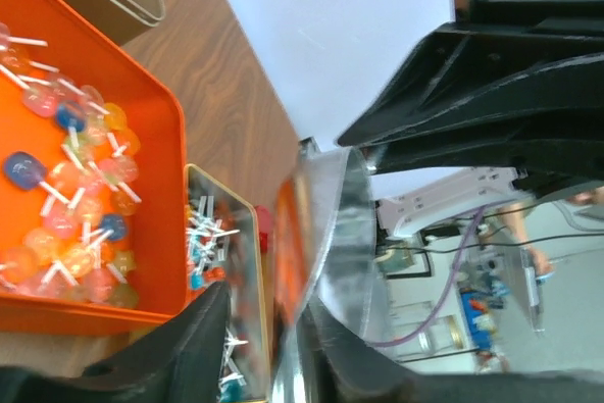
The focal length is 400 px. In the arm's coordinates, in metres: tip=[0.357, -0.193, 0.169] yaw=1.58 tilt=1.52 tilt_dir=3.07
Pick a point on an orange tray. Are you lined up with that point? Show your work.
Orange tray: pixel (167, 150)
Going straight down, the gripper lands at: (9, 356)
Error right in the picture ≈ 0.038 m
Error up in the picture ≈ 0.170 m
Picture right, in the arm's axes = (cos(yaw), sin(yaw)) = (cos(1.58), sin(1.58)) = (-0.009, 1.000)
Picture up, in the arm's axes = (-sin(yaw), cos(yaw)) = (-1.000, -0.009)
Move = error right × picture right + error up × picture up = 0.038 × (-0.009, 1.000) + 0.170 × (-1.000, -0.009) = (-0.170, 0.036) m
Goal = tip + move = (0.357, -0.193) + (-0.170, 0.036) = (0.187, -0.157) m
Distance to move = √((-0.170)² + 0.036²) = 0.174 m
Lined up (within 0.02 m)? 0.174 ≥ 0.02, so no
